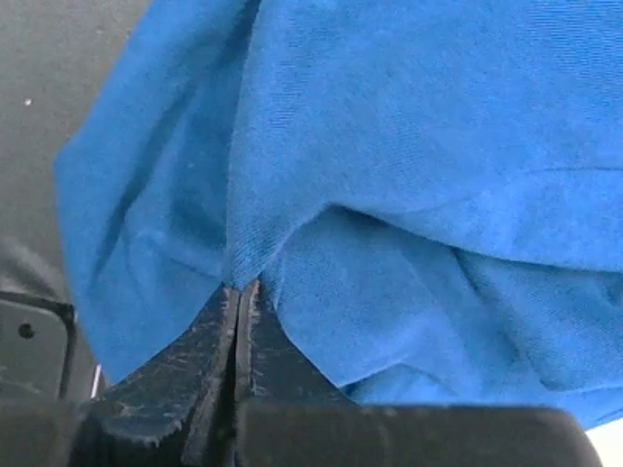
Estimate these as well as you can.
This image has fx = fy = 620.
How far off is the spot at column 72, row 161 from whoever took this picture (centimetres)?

19.5 centimetres

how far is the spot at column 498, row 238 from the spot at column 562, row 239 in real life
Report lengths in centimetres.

1.9 centimetres

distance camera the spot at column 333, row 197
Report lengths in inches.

6.1 inches

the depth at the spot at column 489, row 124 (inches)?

6.7 inches

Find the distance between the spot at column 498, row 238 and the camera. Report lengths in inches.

6.9 inches

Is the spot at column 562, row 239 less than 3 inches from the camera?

nope

